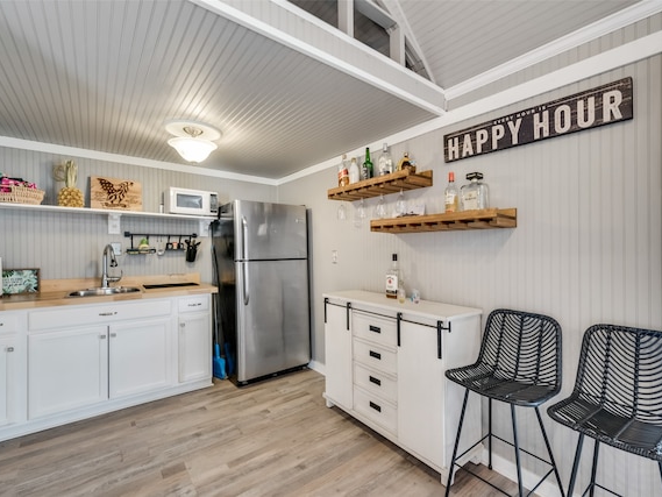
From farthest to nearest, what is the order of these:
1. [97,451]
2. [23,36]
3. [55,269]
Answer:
[55,269]
[97,451]
[23,36]

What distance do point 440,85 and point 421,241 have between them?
1.08m

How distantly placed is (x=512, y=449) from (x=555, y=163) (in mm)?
1638

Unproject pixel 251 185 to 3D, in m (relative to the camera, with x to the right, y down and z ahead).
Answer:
(-0.98, -0.79, 4.11)

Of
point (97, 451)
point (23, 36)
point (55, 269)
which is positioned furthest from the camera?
point (55, 269)

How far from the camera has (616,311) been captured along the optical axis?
1.49 metres

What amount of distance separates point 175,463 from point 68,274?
2064 mm

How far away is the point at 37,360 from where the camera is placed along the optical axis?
7.96 ft

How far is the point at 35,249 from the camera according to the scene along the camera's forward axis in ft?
9.62

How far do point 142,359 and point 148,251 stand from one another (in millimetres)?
1103

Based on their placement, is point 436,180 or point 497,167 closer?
point 497,167

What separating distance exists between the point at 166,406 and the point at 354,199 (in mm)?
2411

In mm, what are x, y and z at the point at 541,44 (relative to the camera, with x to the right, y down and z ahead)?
(1119, -1079, 1690)

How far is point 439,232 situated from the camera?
231 cm

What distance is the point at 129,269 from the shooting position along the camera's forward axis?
334cm

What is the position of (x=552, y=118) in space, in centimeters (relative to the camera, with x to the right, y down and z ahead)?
(117, -69, 169)

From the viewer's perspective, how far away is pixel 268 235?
334 centimetres

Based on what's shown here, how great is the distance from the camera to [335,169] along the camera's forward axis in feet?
10.9

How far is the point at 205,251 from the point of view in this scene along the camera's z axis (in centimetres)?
377

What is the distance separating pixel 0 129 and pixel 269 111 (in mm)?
2202

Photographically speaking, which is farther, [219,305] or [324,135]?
[219,305]

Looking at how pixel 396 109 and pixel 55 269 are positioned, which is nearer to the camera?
pixel 396 109

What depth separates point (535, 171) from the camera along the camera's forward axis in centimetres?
177
